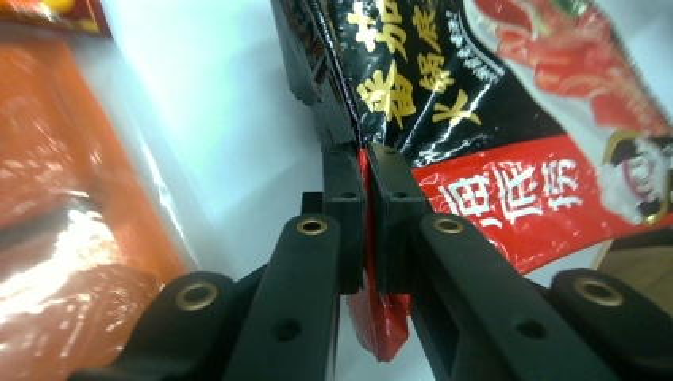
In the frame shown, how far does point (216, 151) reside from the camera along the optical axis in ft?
0.405

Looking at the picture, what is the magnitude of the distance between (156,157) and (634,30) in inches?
13.65

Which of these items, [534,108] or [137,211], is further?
[534,108]

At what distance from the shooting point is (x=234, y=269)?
0.109 m

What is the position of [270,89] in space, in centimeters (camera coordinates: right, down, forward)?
(-2.6, -4.1, 14.2)

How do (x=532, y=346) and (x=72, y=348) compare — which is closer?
(x=532, y=346)

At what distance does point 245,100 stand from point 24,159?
71mm

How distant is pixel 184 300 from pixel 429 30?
12.3 centimetres

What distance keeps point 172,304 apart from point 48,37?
111mm

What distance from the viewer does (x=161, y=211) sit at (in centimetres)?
10.9

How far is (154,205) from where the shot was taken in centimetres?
10.9

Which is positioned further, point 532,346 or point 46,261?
point 46,261

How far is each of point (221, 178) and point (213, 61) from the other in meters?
0.053

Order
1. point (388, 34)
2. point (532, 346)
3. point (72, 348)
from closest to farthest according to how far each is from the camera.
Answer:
point (532, 346) → point (72, 348) → point (388, 34)

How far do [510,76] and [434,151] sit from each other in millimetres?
50

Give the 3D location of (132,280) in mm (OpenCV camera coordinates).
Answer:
(-56, 25, 95)

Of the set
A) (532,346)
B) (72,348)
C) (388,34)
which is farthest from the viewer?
(388,34)

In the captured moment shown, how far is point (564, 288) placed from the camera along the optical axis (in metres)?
0.058

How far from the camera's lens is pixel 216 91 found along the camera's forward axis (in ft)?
0.439

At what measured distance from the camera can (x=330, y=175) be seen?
0.092m

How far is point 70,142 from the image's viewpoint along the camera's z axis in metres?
0.097

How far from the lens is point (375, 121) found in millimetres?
116

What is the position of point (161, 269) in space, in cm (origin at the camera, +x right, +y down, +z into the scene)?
(-5.1, 2.3, 10.0)
